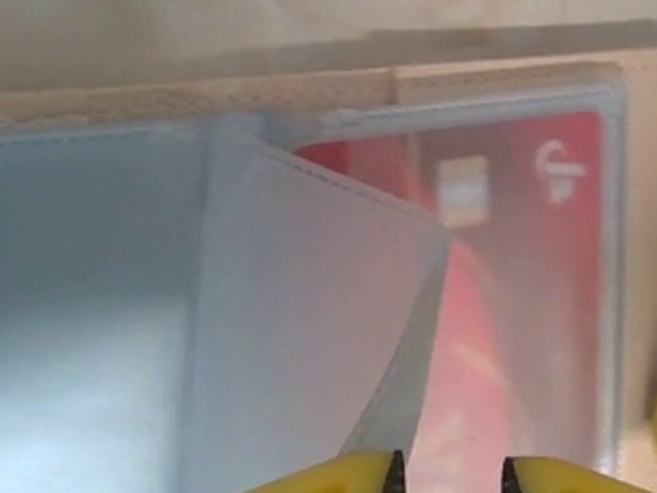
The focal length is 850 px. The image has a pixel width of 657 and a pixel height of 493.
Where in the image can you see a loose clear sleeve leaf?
(313,309)

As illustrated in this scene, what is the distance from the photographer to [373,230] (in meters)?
0.13

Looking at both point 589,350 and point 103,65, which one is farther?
point 589,350

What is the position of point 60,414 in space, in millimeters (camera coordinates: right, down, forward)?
(-37, 23, 126)

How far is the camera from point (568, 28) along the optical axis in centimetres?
14.1

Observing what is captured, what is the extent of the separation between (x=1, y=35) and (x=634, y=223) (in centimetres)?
11.2

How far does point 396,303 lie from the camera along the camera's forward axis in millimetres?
135

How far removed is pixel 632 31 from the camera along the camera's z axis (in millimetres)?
145

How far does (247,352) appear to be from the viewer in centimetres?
13.1

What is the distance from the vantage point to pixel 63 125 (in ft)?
0.39

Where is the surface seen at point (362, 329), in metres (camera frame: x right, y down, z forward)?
(0.006, 0.013, 0.135)

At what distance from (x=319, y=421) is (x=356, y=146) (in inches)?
1.70

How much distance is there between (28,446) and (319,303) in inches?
1.77

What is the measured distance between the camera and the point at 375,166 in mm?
131

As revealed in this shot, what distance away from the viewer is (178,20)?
119 millimetres

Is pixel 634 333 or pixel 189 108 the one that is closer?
pixel 189 108

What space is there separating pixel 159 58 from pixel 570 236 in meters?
0.08

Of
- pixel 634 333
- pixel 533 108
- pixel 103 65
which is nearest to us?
pixel 103 65
